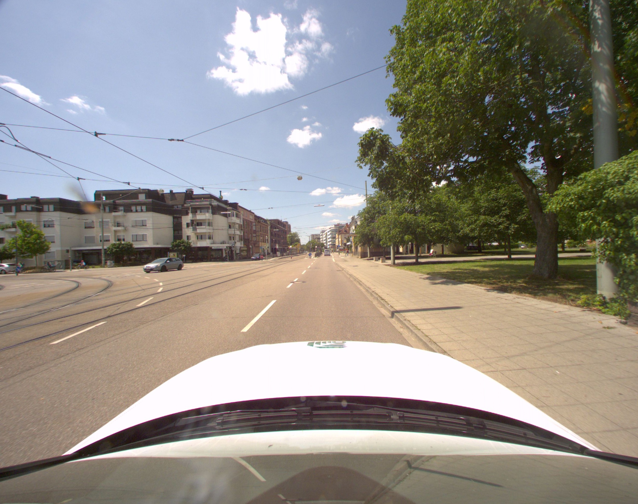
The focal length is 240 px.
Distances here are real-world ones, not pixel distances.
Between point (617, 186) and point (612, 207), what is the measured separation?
35cm

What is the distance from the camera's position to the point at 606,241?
3.59 meters

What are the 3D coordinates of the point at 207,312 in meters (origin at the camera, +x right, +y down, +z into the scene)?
(-3.07, 1.62, 6.30)

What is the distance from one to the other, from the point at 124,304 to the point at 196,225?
48.7 m

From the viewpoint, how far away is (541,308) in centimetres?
478

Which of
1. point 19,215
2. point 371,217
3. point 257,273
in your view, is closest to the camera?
point 257,273

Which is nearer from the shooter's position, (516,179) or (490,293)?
(490,293)

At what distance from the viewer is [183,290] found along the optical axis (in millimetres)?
11056

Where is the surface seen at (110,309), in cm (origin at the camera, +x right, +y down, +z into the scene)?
(-672, 183, 755)

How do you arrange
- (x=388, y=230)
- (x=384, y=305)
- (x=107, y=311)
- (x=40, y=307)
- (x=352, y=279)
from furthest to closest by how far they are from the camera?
(x=388, y=230)
(x=352, y=279)
(x=40, y=307)
(x=107, y=311)
(x=384, y=305)

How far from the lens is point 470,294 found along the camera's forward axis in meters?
6.51

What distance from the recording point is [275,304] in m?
6.83

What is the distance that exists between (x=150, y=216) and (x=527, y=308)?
55985 millimetres

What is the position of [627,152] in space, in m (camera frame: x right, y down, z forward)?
(4.15, -1.32, 3.26)

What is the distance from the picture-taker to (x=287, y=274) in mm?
17018

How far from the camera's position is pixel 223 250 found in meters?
53.9

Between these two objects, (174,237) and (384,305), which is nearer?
(384,305)

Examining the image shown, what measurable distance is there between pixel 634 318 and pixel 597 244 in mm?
1134

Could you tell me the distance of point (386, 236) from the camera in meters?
23.6

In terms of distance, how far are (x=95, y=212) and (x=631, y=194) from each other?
6378cm

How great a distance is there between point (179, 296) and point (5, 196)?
221 feet

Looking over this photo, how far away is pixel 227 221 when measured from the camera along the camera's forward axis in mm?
56625

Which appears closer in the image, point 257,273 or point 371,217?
point 257,273
